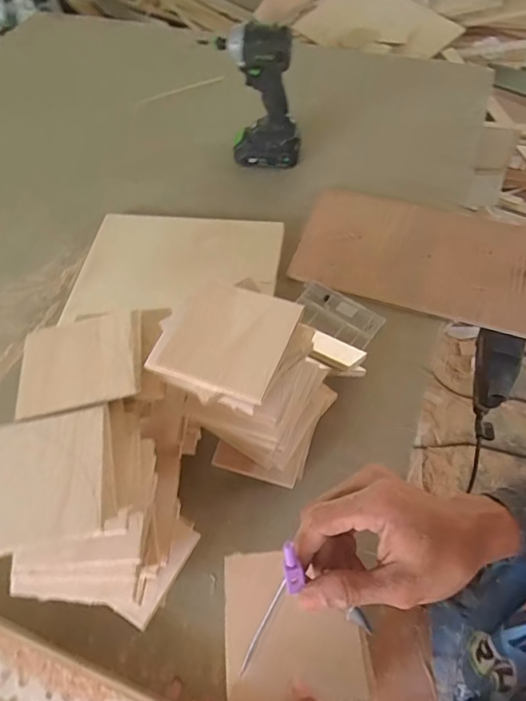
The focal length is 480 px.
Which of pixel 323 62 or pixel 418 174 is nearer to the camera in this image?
pixel 323 62

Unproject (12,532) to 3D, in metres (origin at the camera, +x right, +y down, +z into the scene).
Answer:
(-0.181, 0.131, 0.360)

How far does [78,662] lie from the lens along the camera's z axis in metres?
0.496

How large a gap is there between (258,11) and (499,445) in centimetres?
224.8

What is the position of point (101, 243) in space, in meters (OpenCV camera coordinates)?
(-0.267, -0.178, 0.794)

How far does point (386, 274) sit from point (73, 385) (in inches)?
19.50

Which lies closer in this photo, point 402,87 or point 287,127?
point 287,127

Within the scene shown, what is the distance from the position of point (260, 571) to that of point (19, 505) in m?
0.191

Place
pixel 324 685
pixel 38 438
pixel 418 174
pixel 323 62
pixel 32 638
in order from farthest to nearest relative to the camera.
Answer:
pixel 418 174 > pixel 323 62 > pixel 32 638 > pixel 38 438 > pixel 324 685

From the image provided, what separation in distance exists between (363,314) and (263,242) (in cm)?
20.3

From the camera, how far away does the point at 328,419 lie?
24.28 inches

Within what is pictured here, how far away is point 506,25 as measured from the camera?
1516 mm

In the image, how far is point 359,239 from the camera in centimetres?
76.6

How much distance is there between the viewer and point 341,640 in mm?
363

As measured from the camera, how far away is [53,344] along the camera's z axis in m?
0.456

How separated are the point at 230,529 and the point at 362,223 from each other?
505 mm

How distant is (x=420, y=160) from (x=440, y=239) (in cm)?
54.6

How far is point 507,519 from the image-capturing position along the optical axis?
0.326m

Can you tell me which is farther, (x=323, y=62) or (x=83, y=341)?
(x=323, y=62)

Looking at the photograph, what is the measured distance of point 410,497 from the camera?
31.1 centimetres

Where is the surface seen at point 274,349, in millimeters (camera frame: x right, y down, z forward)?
(10, -1, 413)

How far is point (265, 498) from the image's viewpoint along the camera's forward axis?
58.1cm

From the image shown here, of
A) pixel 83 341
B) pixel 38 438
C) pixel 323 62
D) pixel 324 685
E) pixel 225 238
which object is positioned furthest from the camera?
pixel 323 62
